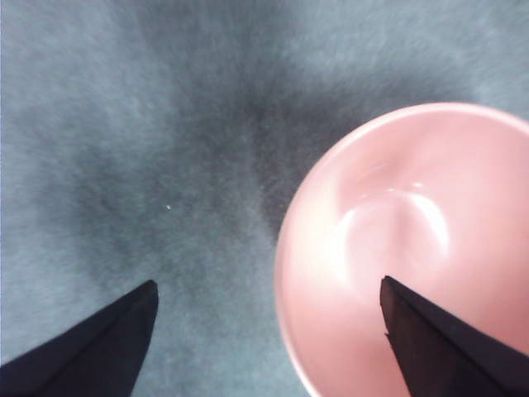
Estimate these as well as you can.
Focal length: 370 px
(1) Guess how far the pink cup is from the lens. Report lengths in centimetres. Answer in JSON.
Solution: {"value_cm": 17.5}
